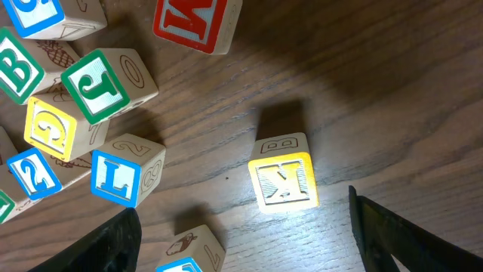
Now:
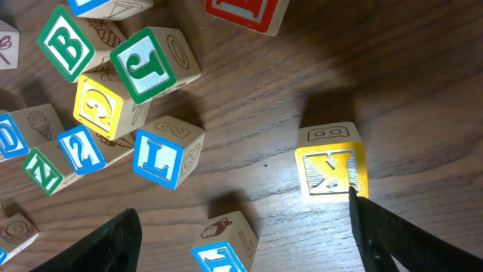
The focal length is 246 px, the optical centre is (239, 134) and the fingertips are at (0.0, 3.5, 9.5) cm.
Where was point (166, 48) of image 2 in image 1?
[118, 69]
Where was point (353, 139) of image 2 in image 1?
[301, 149]
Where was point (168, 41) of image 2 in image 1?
[121, 61]
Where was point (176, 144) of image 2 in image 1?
[133, 162]
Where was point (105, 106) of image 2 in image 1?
[58, 127]
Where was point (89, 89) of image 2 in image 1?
[40, 111]
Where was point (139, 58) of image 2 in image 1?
[92, 79]
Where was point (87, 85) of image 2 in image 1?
[37, 107]
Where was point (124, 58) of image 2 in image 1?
[76, 79]
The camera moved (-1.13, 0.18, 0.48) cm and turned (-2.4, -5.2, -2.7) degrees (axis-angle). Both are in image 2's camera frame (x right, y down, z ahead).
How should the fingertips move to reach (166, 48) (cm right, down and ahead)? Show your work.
Match in image 1: (118, 69)
Lens distortion: small
With the camera's turn undone = (118, 69) rotated by (2.4, 5.2, 2.7) degrees = (147, 56)
Parallax in x = 147 - 166 = -19 px
Pixels from centre = 147 - 239 = -92 px
Depth = (focal length · move right - pixels from centre · move ahead) / parallax = (246 · (-1.13) - (-92) · 0.48) / (-19) = (-277.98 - (-44.16)) / (-19) = -233.82 / (-19) = 12.3 cm
Right of the camera = (x - centre x) · depth / focal length = (166 - 239) · 12.3 / 246 = -3.7 cm
Down from the camera = (y - centre y) · depth / focal length = (48 - 134) · 12.3 / 246 = -4.3 cm
Offset = (right, down, depth) - fingertips = (-3.7, -4.3, 12.3) - (0.0, 3.5, 9.5) = (-3.7, -7.8, 2.8) cm
Is that point where the fingertips would close? no
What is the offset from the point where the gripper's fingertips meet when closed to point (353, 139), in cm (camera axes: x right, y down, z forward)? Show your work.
Match in image 1: (301, 149)
Lens distortion: small
With the camera's turn undone = (301, 149) rotated by (2.4, 5.2, 2.7) degrees = (325, 142)
Parallax in x = 325 - 353 = -28 px
Pixels from centre = 325 - 239 = 86 px
Depth = (focal length · move right - pixels from centre · move ahead) / parallax = (246 · (-1.13) - 86 · 0.48) / (-28) = (-277.98 - 41.28) / (-28) = -319.26 / (-28) = 11.4 cm
Right of the camera = (x - centre x) · depth / focal length = (353 - 239) · 11.4 / 246 = 5.3 cm
Down from the camera = (y - centre y) · depth / focal length = (139 - 134) · 11.4 / 246 = 0.2 cm
Offset = (right, down, depth) - fingertips = (5.3, 0.2, 11.4) - (0.0, 3.5, 9.5) = (5.3, -3.3, 1.9) cm
Is that point where the fingertips would close? no
